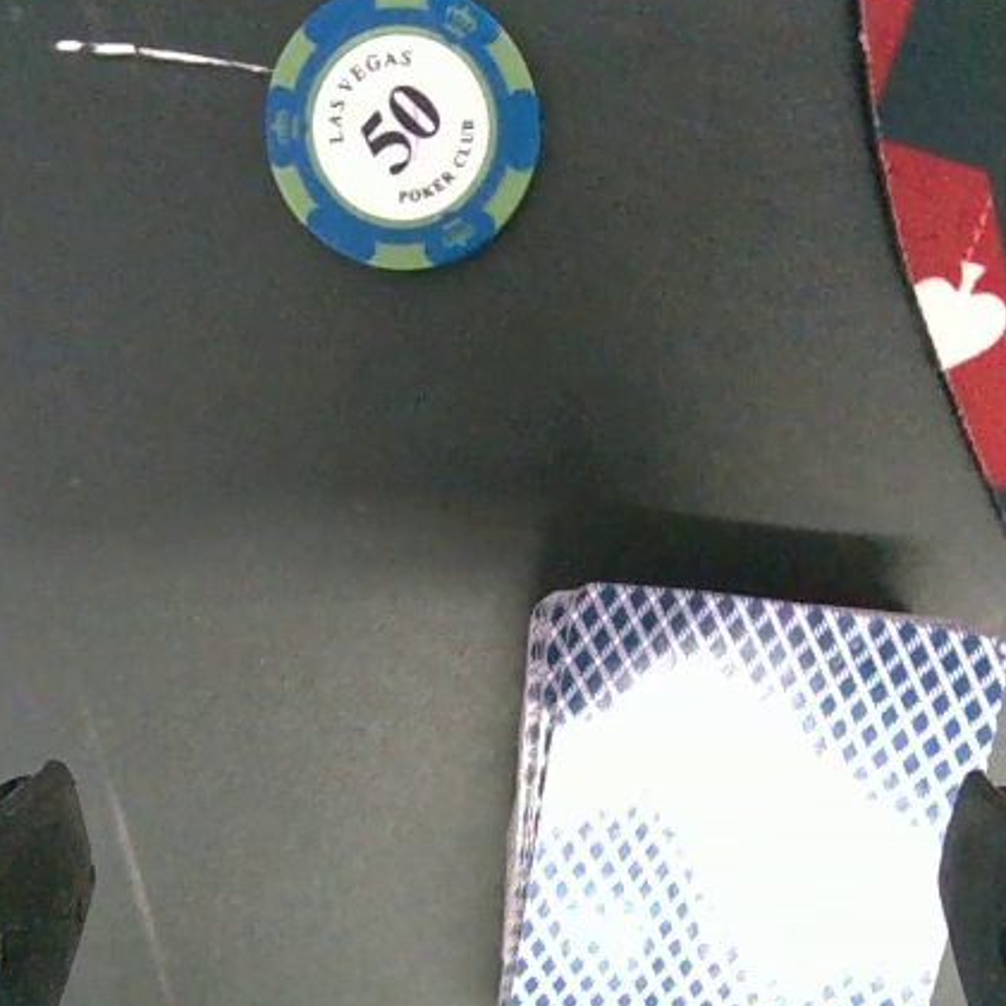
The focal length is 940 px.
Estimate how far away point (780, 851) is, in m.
0.131
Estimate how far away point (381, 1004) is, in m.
0.166
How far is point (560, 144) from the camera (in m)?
0.137
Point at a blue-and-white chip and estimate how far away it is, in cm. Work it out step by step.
Location: (400, 108)
Endpoints: (266, 125), (538, 125)
Size in pixels = 538 - 266 = 272 px
Physical size ≈ 4.0 cm
Distance from the camera = focal length × physical size / size in pixels = 940 × 4.0 / 272 = 13.8 cm
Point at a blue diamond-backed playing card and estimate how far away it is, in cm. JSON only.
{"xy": [744, 765], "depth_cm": 13.0}
